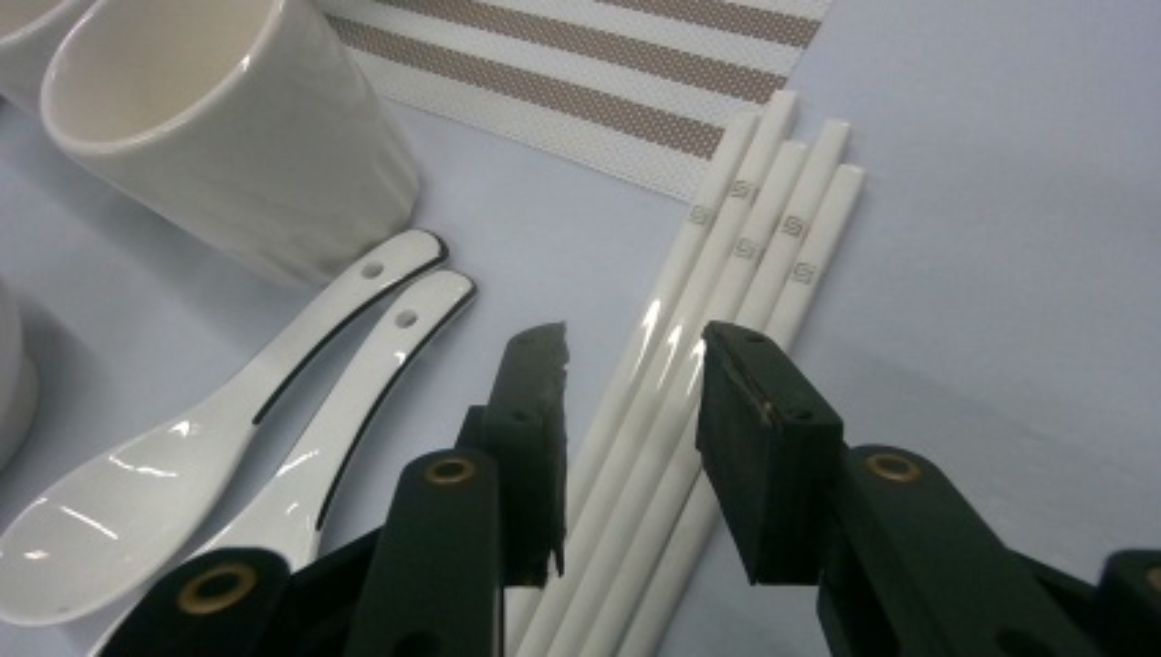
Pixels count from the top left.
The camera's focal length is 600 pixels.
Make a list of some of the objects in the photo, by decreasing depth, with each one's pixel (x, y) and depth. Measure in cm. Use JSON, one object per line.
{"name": "striped woven placemat", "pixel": [636, 91], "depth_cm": 18.1}
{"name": "white chopstick", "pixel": [776, 121], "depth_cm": 15.8}
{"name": "white chopstick", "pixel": [726, 160], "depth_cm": 15.6}
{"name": "white ceramic spoon", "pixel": [116, 518], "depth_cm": 15.0}
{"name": "white ceramic spoon", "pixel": [286, 516], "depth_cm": 13.9}
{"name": "white chopstick", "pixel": [617, 529], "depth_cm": 13.0}
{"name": "white chopstick", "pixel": [699, 516], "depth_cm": 12.8}
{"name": "white chopstick", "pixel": [628, 551], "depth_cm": 12.8}
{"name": "white ceramic cup", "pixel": [250, 127], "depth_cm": 12.5}

